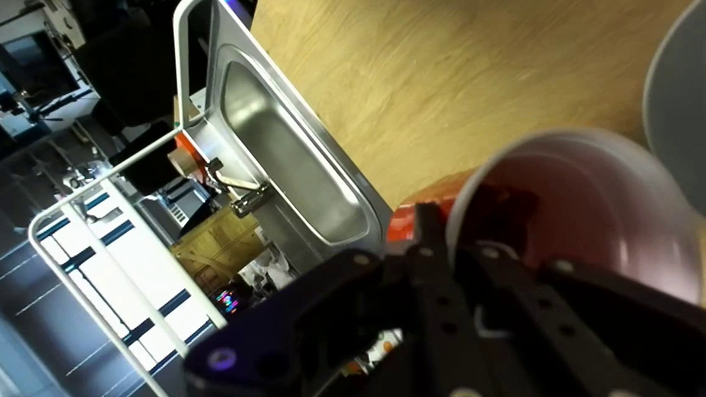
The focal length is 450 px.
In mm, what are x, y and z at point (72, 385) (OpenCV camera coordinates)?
(-3195, 2129, 5093)

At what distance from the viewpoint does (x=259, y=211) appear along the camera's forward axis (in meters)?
1.24

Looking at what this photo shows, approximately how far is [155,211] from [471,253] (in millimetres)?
5410

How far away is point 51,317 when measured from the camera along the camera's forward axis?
5110 millimetres

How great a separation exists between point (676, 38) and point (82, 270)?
5496 mm

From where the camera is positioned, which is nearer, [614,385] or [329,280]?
[614,385]

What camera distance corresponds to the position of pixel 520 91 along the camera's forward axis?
1.280ft

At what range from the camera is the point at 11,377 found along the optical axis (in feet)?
14.81

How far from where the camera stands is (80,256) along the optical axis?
4761mm

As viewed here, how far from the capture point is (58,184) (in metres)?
5.33

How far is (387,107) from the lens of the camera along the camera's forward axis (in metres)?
0.54

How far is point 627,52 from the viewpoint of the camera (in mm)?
309

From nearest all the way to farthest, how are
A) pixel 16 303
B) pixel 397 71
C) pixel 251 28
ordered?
pixel 397 71
pixel 251 28
pixel 16 303

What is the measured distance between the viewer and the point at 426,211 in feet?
0.52

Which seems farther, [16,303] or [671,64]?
[16,303]

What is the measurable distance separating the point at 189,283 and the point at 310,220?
406 mm

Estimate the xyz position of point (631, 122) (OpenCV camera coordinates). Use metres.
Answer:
(0.209, -0.057, 0.339)

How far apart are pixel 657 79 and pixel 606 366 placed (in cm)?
24.0

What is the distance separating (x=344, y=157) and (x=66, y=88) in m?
3.90

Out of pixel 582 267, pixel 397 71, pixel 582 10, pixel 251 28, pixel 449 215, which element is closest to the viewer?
pixel 582 267

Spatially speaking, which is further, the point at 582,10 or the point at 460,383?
the point at 582,10

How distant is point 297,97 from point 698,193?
21.00 inches

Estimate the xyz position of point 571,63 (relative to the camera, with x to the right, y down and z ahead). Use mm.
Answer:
(166, -103, 342)
